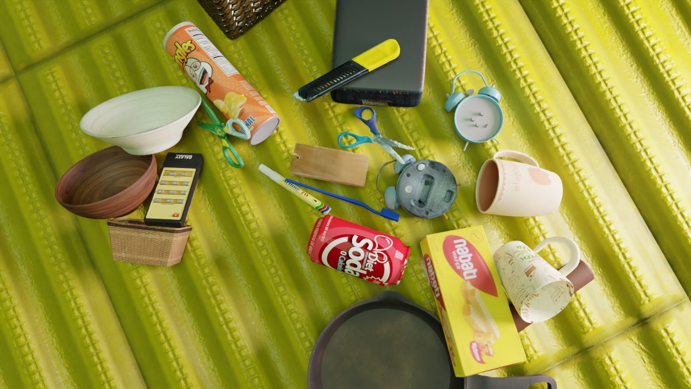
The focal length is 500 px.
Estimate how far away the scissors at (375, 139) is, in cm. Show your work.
Edge pixels: (346, 131), (412, 150)
Real size across the line of sight ~ 10.6 cm
Size in pixels = sqrt((412 - 346)**2 + (150 - 131)**2) = 69 px
Depth = focal length * real size / size in pixels = 500 * 10.6 / 69 = 76.8 cm
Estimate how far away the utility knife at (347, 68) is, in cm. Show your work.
Edge pixels: (296, 98), (399, 45)
Real size across the line of sight ~ 16.9 cm
Size in pixels = sqrt((399 - 296)**2 + (98 - 45)**2) = 116 px
Depth = focal length * real size / size in pixels = 500 * 16.9 / 116 = 72.8 cm
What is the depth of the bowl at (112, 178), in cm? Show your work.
Edge pixels: (57, 182), (155, 182)
Real size across the line of sight ~ 14.9 cm
Size in pixels = 155 - 57 = 98 px
Depth = focal length * real size / size in pixels = 500 * 14.9 / 98 = 76.0 cm
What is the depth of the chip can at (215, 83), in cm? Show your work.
Edge pixels: (171, 28), (270, 136)
Real size across the line of sight ~ 22.9 cm
Size in pixels = sqrt((270 - 171)**2 + (136 - 28)**2) = 147 px
Depth = focal length * real size / size in pixels = 500 * 22.9 / 147 = 77.9 cm
